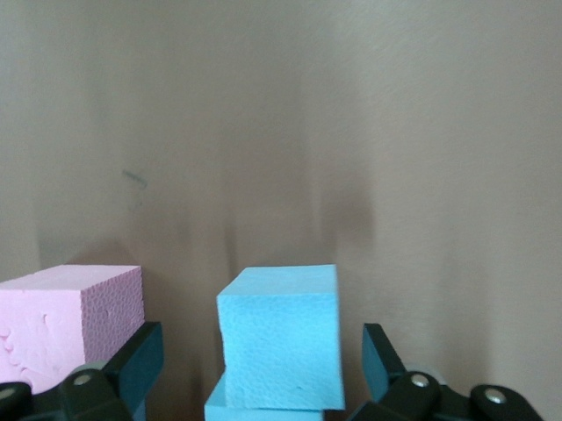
If a sheet were pulled sideways across the picture so it covered the pink block at (x=68, y=315) before the light blue block at (x=277, y=311), which side would it come from, right or left?
=> Left.
If I want a cropped picture showing the light blue block at (x=277, y=311) without the pink block at (x=68, y=315), should I cut from the left or right side?
=> Left.
